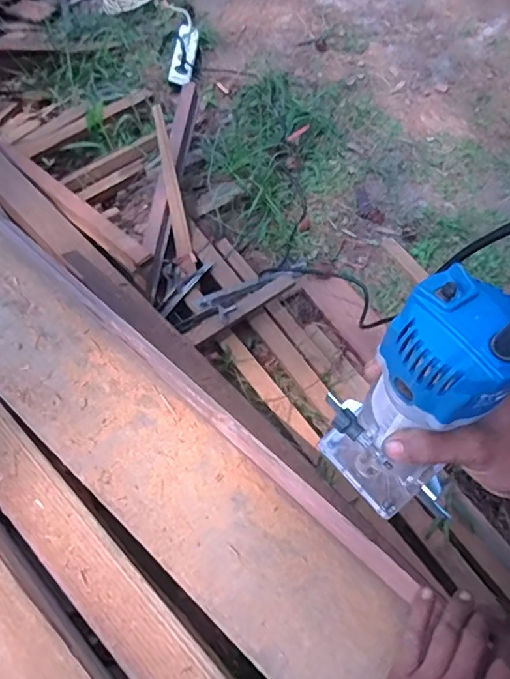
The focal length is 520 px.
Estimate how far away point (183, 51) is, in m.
1.47
